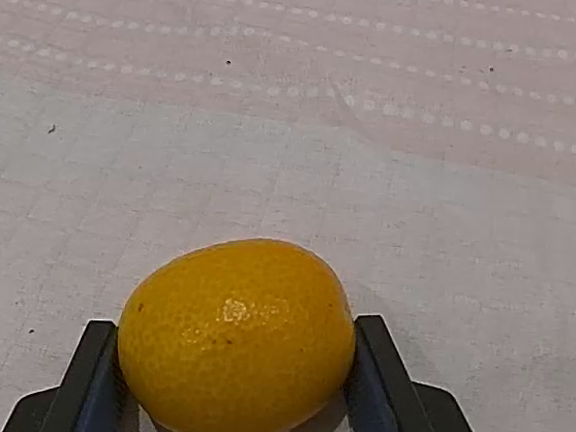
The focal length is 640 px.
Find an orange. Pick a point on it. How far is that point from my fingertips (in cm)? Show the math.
Where the fingertips would meet: pixel (239, 352), depth ≈ 12.9 cm
Orange: pixel (236, 340), depth ≈ 9.9 cm
Ahead = object depth - fingertip depth = 9.9 - 12.9 = -3.0 cm
Right of the fingertips ≈ -0.1 cm
Down from the fingertips ≈ -1.1 cm
Total distance = sqrt(ahead^2 + right^2 + down^2) = sqrt((-3.0)^2 + (-0.1)^2 + (-1.1)^2) = 3.2 cm
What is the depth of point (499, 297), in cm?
13.2
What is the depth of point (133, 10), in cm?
19.9
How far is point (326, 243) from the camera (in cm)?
14.3
